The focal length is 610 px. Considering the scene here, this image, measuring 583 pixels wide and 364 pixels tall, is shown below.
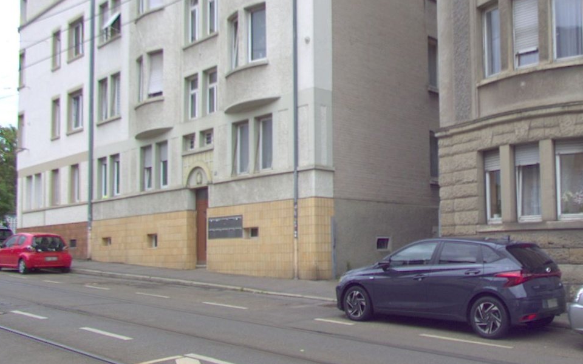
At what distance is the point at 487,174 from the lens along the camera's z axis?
13155mm

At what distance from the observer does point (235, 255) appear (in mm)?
19384

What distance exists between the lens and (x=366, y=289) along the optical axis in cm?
1011

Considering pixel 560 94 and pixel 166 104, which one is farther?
pixel 166 104

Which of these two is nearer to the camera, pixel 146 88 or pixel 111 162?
pixel 146 88

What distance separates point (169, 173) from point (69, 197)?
6.27 metres

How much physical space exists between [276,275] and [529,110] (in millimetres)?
8483

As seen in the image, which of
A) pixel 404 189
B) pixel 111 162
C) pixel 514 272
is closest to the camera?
pixel 514 272

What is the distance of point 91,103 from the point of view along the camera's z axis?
28.2m

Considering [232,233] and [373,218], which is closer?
[373,218]

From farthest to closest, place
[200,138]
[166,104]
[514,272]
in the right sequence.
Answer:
[166,104] > [200,138] > [514,272]

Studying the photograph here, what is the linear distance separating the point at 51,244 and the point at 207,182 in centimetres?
648

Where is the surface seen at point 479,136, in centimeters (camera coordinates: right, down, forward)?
(417, -98, 1307)

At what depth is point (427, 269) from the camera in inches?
361

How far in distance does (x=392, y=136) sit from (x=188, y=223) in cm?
773

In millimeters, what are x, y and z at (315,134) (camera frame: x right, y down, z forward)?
(706, -1274, 17175)

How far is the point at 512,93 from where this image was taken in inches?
489

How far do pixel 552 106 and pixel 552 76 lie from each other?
64cm

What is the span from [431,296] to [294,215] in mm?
8614

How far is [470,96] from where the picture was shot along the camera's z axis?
532 inches

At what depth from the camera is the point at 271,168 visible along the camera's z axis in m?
18.3

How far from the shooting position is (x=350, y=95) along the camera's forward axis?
715 inches

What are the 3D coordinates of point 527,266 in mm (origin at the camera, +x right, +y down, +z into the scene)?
(3369, 1171, 8257)
